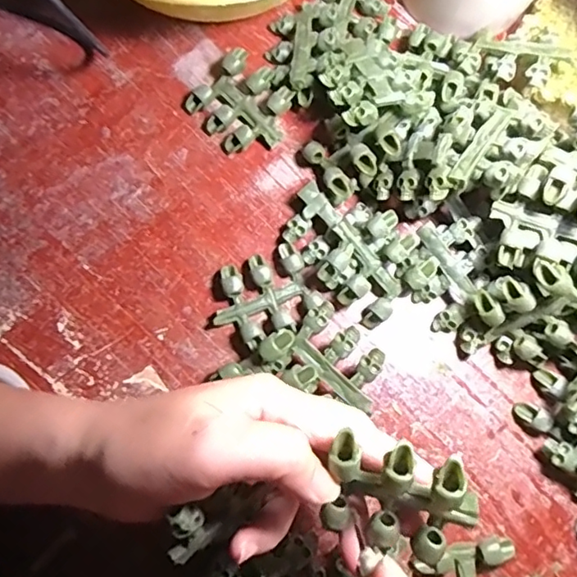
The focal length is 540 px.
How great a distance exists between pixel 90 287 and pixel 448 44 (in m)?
0.281

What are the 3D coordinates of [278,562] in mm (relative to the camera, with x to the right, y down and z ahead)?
(-5, 138, 288)

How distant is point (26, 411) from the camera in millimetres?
249

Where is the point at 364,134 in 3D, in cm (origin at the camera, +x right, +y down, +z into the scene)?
(4.7, -9.5, 32.8)

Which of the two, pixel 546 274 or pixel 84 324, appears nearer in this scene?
pixel 546 274

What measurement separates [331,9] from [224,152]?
11.8cm

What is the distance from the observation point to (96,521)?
1.028 ft

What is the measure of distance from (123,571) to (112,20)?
354 mm

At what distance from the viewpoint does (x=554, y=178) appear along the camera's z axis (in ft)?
0.927

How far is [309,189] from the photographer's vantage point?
333mm

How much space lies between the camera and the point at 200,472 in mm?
203

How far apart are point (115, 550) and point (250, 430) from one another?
15.6cm

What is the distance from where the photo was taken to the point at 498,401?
33.4 centimetres

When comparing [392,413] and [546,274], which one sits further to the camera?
[392,413]

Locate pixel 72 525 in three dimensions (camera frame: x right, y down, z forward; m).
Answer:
(-0.119, 0.130, 0.311)

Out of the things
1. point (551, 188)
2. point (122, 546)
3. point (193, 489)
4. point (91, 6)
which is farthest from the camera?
point (91, 6)

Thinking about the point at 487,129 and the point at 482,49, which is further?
the point at 482,49

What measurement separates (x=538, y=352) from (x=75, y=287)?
27.7cm

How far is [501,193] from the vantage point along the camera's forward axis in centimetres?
29.6

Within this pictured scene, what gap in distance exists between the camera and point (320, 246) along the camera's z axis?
33.4 cm

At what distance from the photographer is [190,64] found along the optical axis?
366 mm

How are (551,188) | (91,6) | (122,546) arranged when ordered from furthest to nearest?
(91,6) > (122,546) > (551,188)

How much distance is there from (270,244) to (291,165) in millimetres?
57
